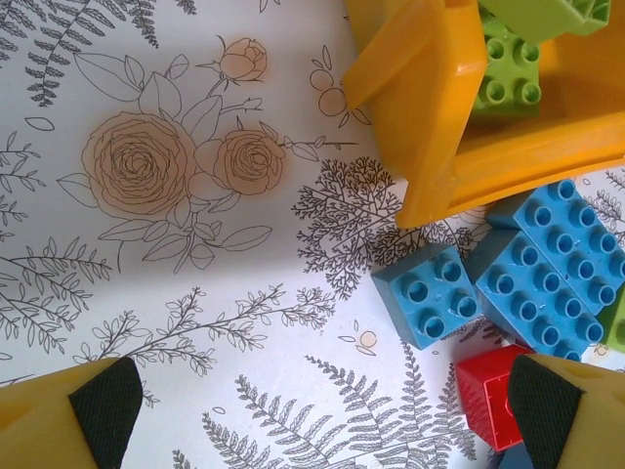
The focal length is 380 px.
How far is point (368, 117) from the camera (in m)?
0.162
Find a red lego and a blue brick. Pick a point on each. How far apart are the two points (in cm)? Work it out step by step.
Red lego: pixel (482, 375), depth ≈ 15.8 cm
Blue brick: pixel (426, 290), depth ≈ 14.6 cm
Gap across the image ≈ 4.6 cm
Depth gap = 15.8 − 14.6 = 1.2 cm
Total distance = √(gap across the image² + depth gap²) = √(4.6² + 1.2²) = 4.8 cm
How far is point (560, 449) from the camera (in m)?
0.075
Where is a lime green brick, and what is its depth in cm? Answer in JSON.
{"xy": [539, 20], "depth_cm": 11.9}
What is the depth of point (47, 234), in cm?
13.7
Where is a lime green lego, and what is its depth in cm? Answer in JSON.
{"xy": [509, 95], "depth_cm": 15.1}
